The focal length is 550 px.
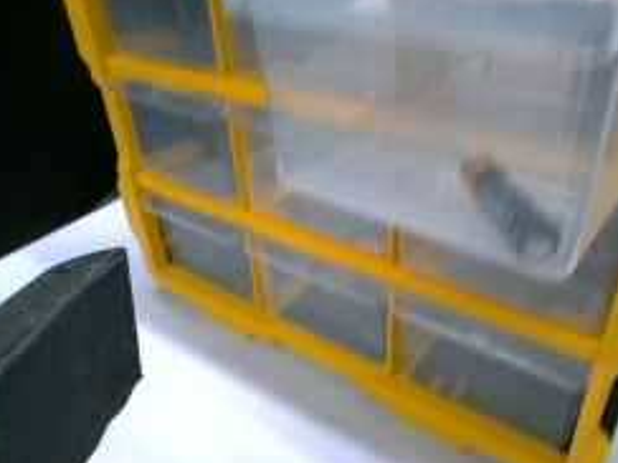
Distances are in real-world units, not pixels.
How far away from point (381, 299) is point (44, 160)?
4.392 ft

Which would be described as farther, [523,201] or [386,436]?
[386,436]

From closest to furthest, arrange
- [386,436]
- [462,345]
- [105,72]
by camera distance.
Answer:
[462,345] < [386,436] < [105,72]

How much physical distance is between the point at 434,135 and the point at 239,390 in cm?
30.1

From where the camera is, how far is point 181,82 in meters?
0.37

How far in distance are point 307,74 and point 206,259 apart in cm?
31.4

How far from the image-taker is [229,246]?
436mm

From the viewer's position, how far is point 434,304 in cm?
31.1

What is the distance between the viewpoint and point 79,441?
0.08 meters

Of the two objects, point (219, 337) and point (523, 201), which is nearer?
point (523, 201)

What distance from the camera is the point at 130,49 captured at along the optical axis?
40.0 centimetres

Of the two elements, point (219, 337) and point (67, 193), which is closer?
point (219, 337)

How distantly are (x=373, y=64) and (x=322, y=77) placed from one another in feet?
0.07

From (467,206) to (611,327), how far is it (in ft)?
0.43

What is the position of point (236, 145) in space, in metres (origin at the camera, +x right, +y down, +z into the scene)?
(-0.047, -0.056, 0.365)

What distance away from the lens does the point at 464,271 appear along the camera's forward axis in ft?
0.97

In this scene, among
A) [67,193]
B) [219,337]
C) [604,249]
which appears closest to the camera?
[604,249]

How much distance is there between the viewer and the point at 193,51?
35.6cm

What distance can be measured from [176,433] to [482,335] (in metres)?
0.22

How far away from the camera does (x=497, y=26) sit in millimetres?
123

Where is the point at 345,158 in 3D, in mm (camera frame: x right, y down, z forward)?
(13, -25, 187)

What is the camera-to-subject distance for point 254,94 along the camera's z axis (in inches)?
13.04

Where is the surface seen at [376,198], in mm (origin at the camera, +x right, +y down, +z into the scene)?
(23, -11, 188)
